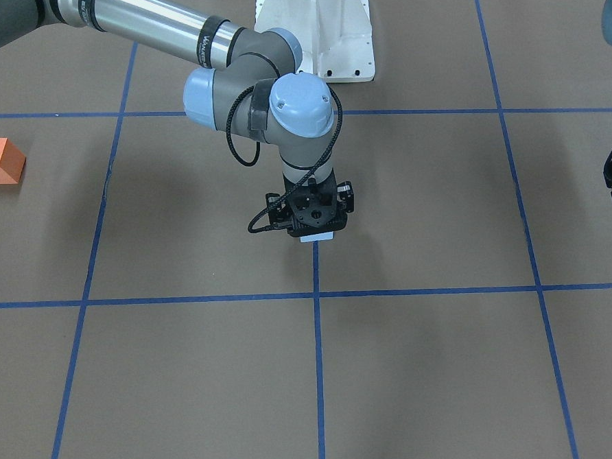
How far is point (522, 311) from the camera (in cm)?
84.2
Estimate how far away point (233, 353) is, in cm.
78.5
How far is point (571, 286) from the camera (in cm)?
86.5
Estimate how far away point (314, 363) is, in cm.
78.5
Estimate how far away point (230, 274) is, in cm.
84.2
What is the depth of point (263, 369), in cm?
77.7
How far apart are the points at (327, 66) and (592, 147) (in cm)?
59.0
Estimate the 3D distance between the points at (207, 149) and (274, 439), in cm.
55.7
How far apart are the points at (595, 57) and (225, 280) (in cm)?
97.0
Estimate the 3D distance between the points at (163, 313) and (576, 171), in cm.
84.3
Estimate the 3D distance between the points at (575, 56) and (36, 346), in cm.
124.2
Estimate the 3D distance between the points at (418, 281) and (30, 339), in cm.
66.1
